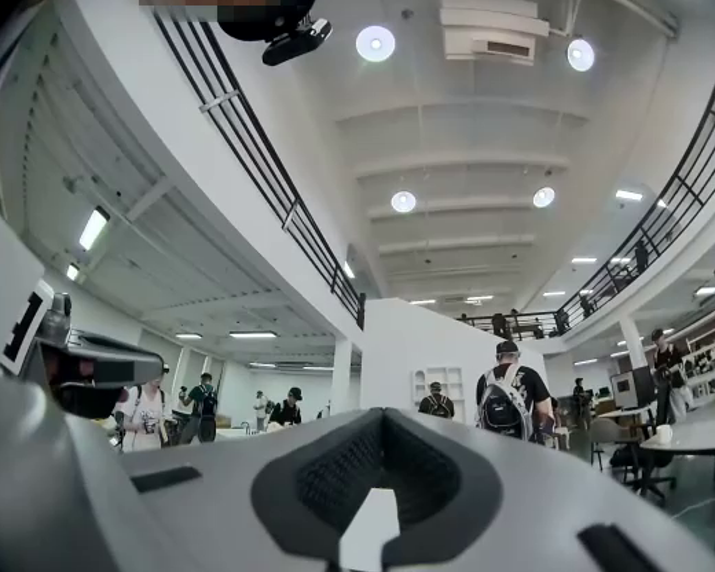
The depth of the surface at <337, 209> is 4.62 m.
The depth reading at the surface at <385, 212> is 6.24 m.
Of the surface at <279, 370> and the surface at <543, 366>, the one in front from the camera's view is the surface at <543, 366>.
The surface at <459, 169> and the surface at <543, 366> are 5.31 m apart.
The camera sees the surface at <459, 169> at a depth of 4.76 m.
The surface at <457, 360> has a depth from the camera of 3.86 m.
